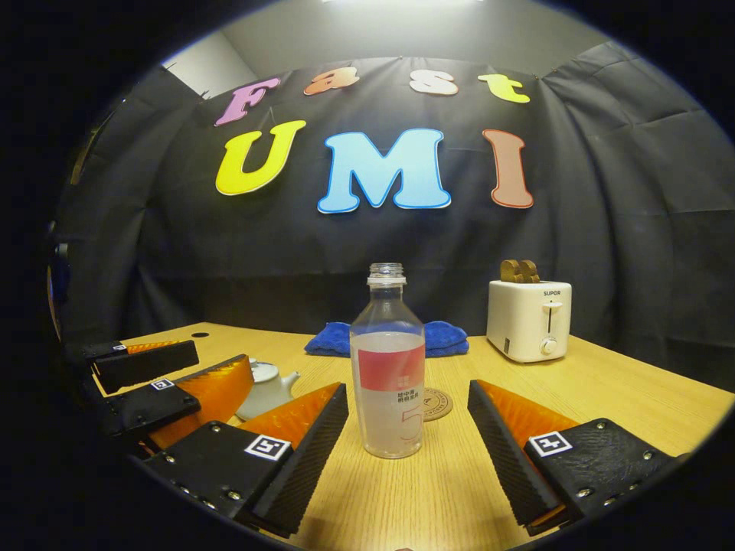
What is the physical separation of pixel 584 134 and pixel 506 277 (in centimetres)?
74.6

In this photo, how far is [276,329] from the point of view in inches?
27.48

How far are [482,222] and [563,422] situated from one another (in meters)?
0.625

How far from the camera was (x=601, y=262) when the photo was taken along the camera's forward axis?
0.511 meters

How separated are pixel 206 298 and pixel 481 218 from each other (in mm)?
923

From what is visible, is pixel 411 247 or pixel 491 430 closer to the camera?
pixel 491 430

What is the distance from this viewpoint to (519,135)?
570mm

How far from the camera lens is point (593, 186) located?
1.669 feet

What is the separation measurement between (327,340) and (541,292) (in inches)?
17.30

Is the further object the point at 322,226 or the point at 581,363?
the point at 322,226

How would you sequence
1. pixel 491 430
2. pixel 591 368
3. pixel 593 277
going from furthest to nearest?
pixel 593 277, pixel 591 368, pixel 491 430

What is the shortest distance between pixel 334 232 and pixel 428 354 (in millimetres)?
424

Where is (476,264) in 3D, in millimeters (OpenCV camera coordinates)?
(286, -35, 599)

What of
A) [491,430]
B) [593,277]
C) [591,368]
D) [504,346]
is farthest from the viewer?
[593,277]

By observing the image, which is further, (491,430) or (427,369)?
(427,369)

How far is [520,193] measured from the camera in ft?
1.892

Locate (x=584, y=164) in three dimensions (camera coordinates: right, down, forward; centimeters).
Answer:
(73.0, -46.3, 51.1)

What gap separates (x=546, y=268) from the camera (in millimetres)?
565

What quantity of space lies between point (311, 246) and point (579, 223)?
0.822 meters

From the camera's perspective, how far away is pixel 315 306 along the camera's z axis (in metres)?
0.670

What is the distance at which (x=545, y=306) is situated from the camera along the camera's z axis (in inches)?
13.18

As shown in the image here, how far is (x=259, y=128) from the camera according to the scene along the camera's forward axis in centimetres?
70.2

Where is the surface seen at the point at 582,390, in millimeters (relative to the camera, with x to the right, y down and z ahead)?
(301, 192, 211)
